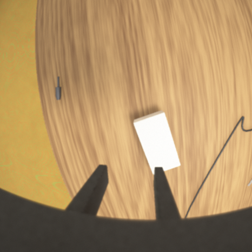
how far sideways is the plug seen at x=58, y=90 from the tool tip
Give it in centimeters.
13.5 cm to the left
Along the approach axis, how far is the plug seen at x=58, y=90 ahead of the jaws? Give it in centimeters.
approximately 12.9 cm
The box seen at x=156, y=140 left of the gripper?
no
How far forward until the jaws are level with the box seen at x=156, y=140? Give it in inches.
approximately 4.7 in
